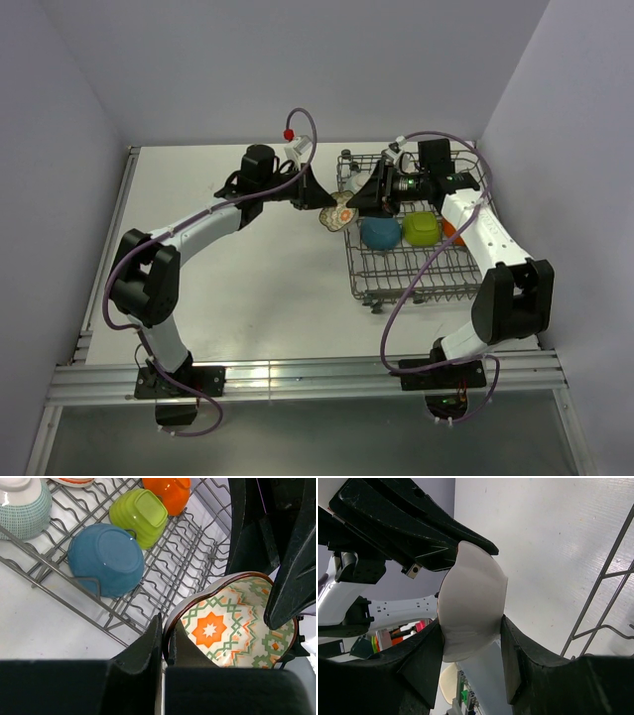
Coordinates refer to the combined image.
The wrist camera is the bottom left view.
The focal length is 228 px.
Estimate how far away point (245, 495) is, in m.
0.172
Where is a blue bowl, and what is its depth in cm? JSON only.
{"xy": [108, 559], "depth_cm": 30.6}
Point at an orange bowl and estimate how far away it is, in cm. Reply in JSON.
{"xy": [166, 484], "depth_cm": 43.6}
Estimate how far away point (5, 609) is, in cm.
26.0
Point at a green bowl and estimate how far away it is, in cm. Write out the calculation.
Pixel: (139, 514)
Edges: (118, 496), (162, 533)
Span in the image = sqrt((162 - 118)**2 + (533 - 496)**2) = 57 px
Physical span ~ 9.5 cm
Distance from the camera = focal length * physical span / span in the image = 228 * 9.5 / 57 = 38.0 cm
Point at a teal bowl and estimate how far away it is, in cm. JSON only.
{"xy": [17, 500], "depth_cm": 24.7}
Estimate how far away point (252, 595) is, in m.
0.162
